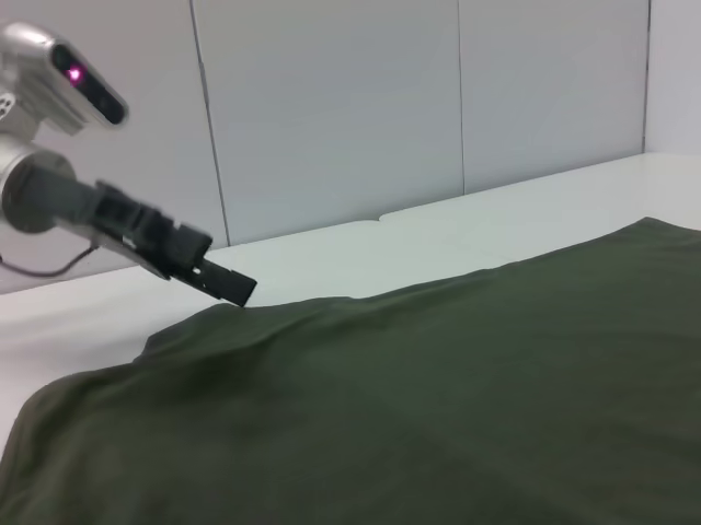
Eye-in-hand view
how far away is point column 526, row 89 from the camera in this shot
Answer: 41.2 inches
What is the distance between the camera and the shirt seen at column 438, row 406?
Answer: 16.7 inches
From this vantage point, how far off is point column 301, row 261?
Answer: 30.3 inches
Give the depth of point column 238, row 71 relative to the camera.
Answer: 32.3 inches
Compare the depth of point column 475, row 314 and point column 640, row 128. Which is farther?
Answer: point column 640, row 128
What depth would a depth sensor at the camera report for point column 26, row 97?
Answer: 20.9 inches
Along the viewing direction, how far away is point column 469, row 413?
Answer: 16.2 inches
